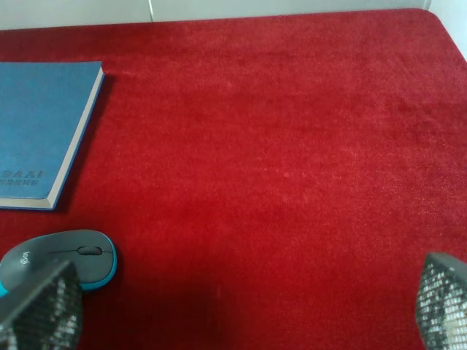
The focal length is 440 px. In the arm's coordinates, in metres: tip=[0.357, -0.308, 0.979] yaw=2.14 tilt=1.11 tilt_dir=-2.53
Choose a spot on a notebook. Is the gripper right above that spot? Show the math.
Notebook: at (40, 139)
Where the gripper would land: below the image
Offset right in the image ≈ -0.223 m
Offset up in the image ≈ 0.280 m
Image right, in the arm's axes = (cos(yaw), sin(yaw)) = (cos(2.14), sin(2.14)) = (-0.539, 0.842)
Image up, in the arm's axes = (-sin(yaw), cos(yaw)) = (-0.842, -0.539)
Move = offset right × image right + offset up × image up = -0.223 × (-0.539, 0.842) + 0.280 × (-0.842, -0.539) = (-0.116, -0.339) m
Target = tip + move = (0.357, -0.308) + (-0.116, -0.339) = (0.241, -0.647) m
Distance to move = √((-0.116)² + (-0.339)²) = 0.358 m
Lined up (within 0.02 m)? 0.358 ≥ 0.02, so no
